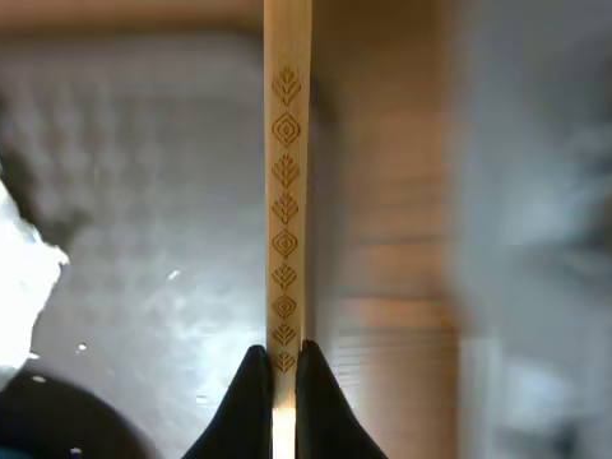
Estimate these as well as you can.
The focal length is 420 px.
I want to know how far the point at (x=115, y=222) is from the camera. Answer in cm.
18.7 cm.
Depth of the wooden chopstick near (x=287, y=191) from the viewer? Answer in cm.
7.4 cm.
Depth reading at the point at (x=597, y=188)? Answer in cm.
18.8 cm.
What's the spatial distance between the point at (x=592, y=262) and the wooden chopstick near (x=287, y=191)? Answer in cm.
18.3 cm.
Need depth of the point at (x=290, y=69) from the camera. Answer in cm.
6.8 cm.
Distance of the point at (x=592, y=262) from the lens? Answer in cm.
19.7 cm.
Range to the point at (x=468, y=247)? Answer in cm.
19.6 cm.
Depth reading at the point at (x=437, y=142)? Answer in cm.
18.2 cm.
